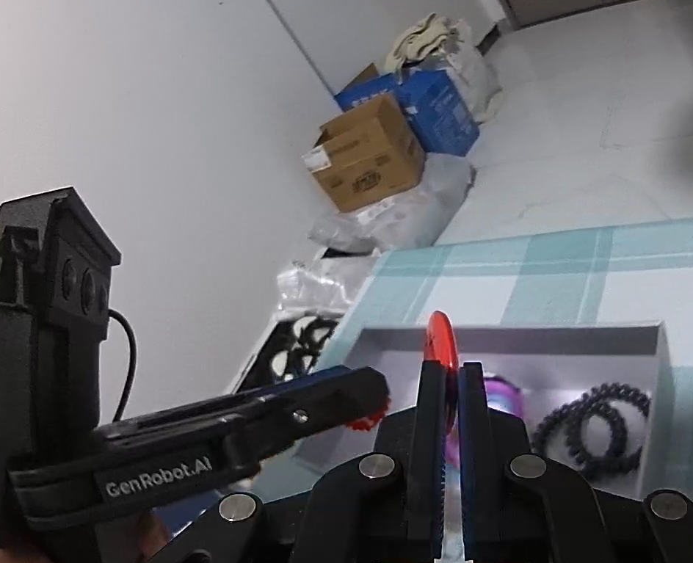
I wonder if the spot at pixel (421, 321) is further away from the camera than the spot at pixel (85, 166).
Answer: No
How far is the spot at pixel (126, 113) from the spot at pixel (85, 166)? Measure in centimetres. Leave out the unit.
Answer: 16.6
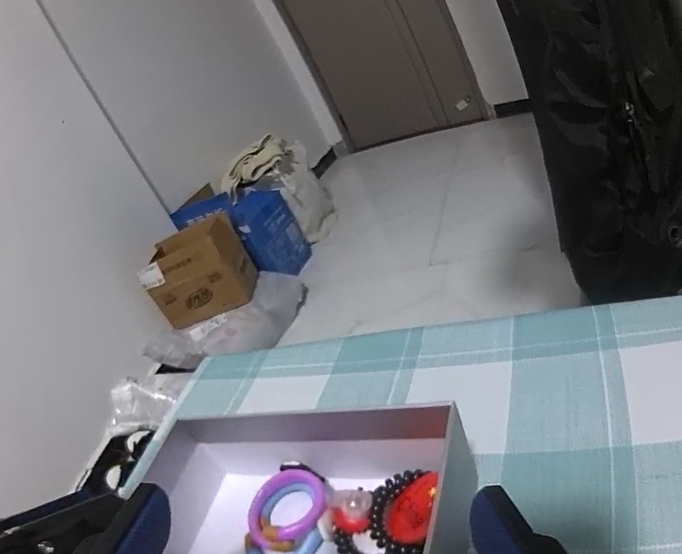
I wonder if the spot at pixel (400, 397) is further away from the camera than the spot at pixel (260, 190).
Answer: No
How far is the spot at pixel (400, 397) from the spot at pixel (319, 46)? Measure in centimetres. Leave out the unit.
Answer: 248.0
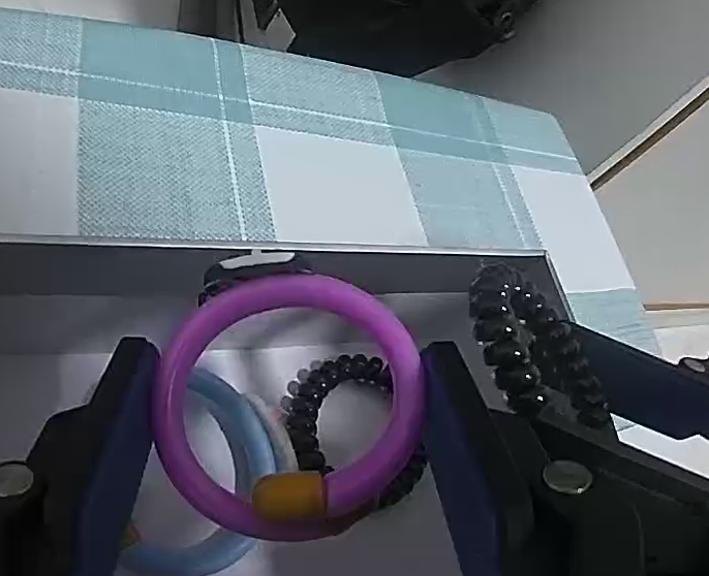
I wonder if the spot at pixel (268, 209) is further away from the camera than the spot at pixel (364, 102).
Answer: No
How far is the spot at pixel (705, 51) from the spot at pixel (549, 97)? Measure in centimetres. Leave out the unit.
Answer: 14.7
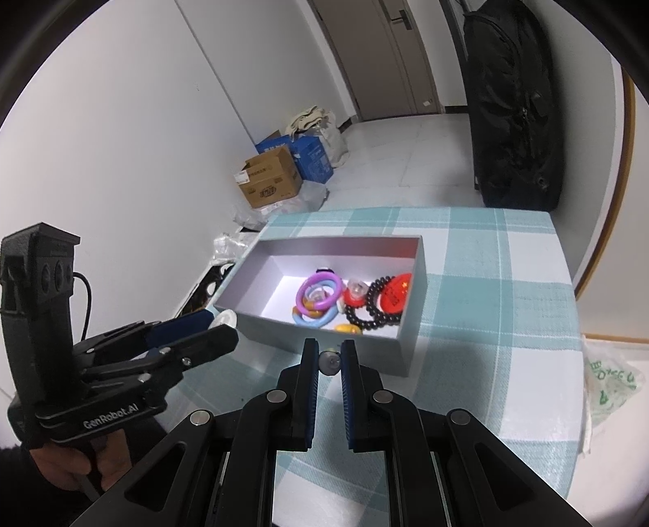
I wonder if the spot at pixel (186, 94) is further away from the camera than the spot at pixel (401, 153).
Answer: No
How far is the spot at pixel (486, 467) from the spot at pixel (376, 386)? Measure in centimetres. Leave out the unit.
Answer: 5.0
